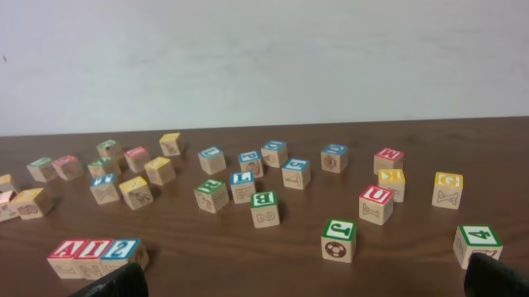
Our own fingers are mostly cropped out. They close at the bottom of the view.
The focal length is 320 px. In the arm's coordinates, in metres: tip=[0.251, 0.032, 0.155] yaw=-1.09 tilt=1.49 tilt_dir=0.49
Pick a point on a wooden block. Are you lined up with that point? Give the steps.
Wooden block: pixel (339, 231)
Spot straight below the gripper: below the picture
Offset right in the picture ≈ 0.025 m
Offset up in the picture ≈ 0.180 m
Picture right, in the arm's axes = (cos(yaw), sin(yaw)) = (cos(-1.09), sin(-1.09)) = (0.462, -0.887)
Picture up, in the arm's axes = (-sin(yaw), cos(yaw)) = (0.887, 0.462)
Move = offset right · picture right + offset up · picture up = 0.025 · (0.462, -0.887) + 0.180 · (0.887, 0.462) = (0.171, 0.061) m
Goal = tip + move = (0.251, 0.032) + (0.171, 0.061) = (0.422, 0.093) m
Length of the move = √(0.171² + 0.061²) = 0.182 m
Lined up (within 0.02 m)? 0.182 ≥ 0.02, so no
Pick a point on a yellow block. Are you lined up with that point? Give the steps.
Yellow block: pixel (447, 180)
Spot straight below the gripper: below the picture
Offset right in the picture ≈ 0.161 m
Offset up in the picture ≈ 0.254 m
Picture right, in the arm's axes = (cos(yaw), sin(yaw)) = (cos(-1.09), sin(-1.09)) = (0.462, -0.887)
Picture up, in the arm's axes = (-sin(yaw), cos(yaw)) = (0.887, 0.462)
Move = offset right · picture right + offset up · picture up = 0.161 · (0.462, -0.887) + 0.254 · (0.887, 0.462) = (0.300, -0.025) m
Goal = tip + move = (0.251, 0.032) + (0.300, -0.025) = (0.551, 0.007) m
Length of the move = √(0.300² + (-0.025)²) = 0.301 m
Lined up (within 0.02 m)? 0.301 ≥ 0.02, so no
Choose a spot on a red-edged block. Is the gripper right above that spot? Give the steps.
Red-edged block: pixel (63, 253)
Spot straight below the gripper: below the picture
Offset right in the picture ≈ -0.258 m
Offset up in the picture ≈ 0.171 m
Picture right, in the arm's axes = (cos(yaw), sin(yaw)) = (cos(-1.09), sin(-1.09)) = (0.462, -0.887)
Picture up, in the arm's axes = (-sin(yaw), cos(yaw)) = (0.887, 0.462)
Move = offset right · picture right + offset up · picture up = -0.258 · (0.462, -0.887) + 0.171 · (0.887, 0.462) = (0.032, 0.308) m
Goal = tip + move = (0.251, 0.032) + (0.032, 0.308) = (0.283, 0.340) m
Length of the move = √(0.032² + 0.308²) = 0.310 m
Lined up (within 0.02 m)? 0.310 ≥ 0.02, so no
